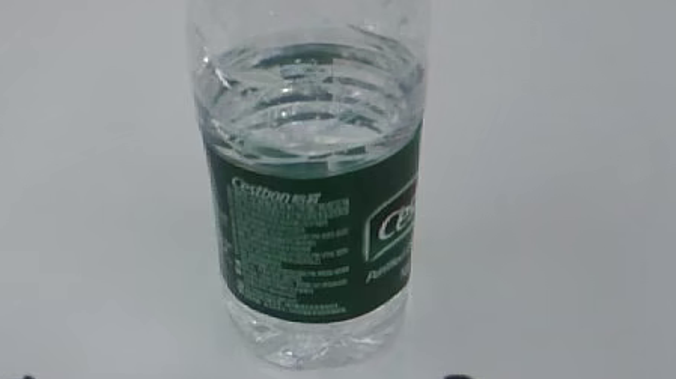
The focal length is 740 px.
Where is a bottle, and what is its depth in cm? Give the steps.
Pixel: (315, 170)
Edges: (204, 140), (419, 140)
Size in the image = 419 − 204 = 215 px
Real size ≈ 5.4 cm
Distance from the camera = focal length × real size ÷ size in the image = 740 × 5.4 ÷ 215 = 18.6 cm
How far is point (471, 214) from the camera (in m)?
0.276
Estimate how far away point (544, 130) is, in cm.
30.6
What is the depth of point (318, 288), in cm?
20.3
